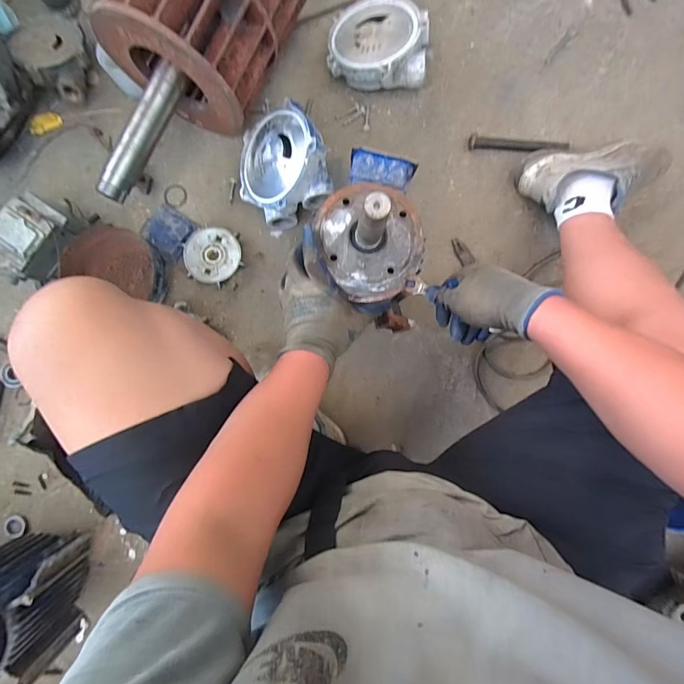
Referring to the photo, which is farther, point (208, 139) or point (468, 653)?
point (208, 139)

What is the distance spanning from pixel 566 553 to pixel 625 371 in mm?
215

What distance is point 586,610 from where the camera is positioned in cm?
28.3

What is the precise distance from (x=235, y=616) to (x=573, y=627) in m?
0.209

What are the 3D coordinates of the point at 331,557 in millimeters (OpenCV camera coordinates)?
(-10, 187, 349)

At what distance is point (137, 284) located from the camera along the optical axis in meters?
0.881

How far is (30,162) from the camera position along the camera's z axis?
2.886 feet

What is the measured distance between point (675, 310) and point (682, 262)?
0.505 metres

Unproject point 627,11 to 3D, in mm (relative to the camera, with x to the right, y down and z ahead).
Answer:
(662, -770, 915)

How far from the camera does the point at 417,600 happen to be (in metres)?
0.302

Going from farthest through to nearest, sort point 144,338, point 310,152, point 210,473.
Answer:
point 310,152 → point 144,338 → point 210,473

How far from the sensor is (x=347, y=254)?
1.681 feet

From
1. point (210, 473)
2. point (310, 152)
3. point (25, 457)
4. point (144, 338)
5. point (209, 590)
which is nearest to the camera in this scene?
point (209, 590)

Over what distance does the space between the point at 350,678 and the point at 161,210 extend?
0.900m

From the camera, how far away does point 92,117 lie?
0.886m

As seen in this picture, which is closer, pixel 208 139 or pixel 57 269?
pixel 57 269

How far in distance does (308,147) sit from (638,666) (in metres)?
0.768

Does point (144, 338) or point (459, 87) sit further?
point (459, 87)

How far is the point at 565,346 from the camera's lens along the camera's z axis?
1.343 feet

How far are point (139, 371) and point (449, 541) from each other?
317 millimetres

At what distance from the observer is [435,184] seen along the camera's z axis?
0.893 meters

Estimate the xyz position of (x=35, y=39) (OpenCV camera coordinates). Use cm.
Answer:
(-65.3, -64.2, 80.8)

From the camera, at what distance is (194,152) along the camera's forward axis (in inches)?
34.86
